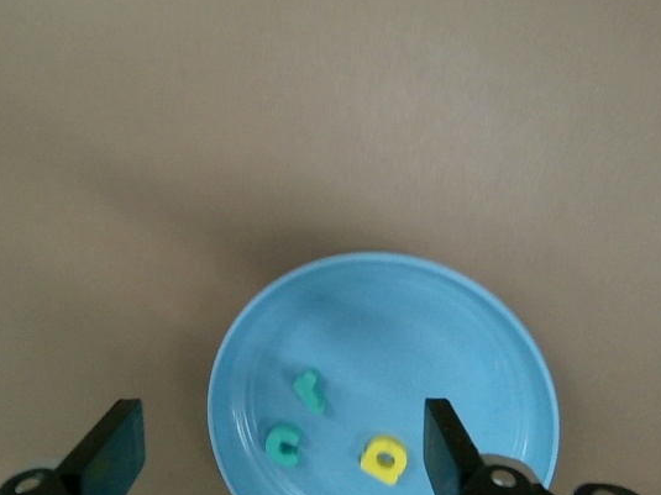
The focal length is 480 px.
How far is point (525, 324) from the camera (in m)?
0.276
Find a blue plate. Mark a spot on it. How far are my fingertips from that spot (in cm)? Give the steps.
Where the fingertips would meet: pixel (285, 408), depth ≈ 16.4 cm
Blue plate: pixel (398, 330), depth ≈ 28.2 cm
Forward = object depth - fingertip depth = 28.2 - 16.4 = 11.8 cm
Right of the fingertips ≈ 5.9 cm
Down from the fingertips ≈ -0.2 cm
Total distance = √(forward² + right² + down²) = √(11.8² + 5.9² + (-0.2)²) = 13.2 cm
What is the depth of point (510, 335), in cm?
26.2
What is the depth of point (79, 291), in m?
0.320
